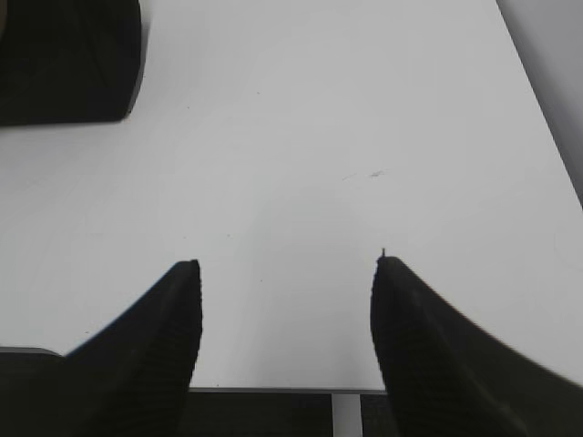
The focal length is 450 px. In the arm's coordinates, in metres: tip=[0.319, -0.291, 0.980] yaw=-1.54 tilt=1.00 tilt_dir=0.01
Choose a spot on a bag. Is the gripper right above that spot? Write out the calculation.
Bag: at (64, 64)
Where the gripper would land: (274, 416)
Offset right in the picture ≈ -0.182 m
Offset up in the picture ≈ 0.267 m
Picture right, in the arm's axes = (cos(yaw), sin(yaw)) = (cos(-1.54), sin(-1.54)) = (0.031, -1.000)
Picture up, in the arm's axes = (-sin(yaw), cos(yaw)) = (1.000, 0.031)
Move = offset right * picture right + offset up * picture up = -0.182 * (0.031, -1.000) + 0.267 * (1.000, 0.031) = (0.261, 0.190) m
New position = tip + move = (0.319, -0.291) + (0.261, 0.190) = (0.580, -0.101) m
Distance to move = sqrt(0.261^2 + 0.190^2) = 0.323 m
Lined up (within 0.02 m)? 0.323 >= 0.02, so no
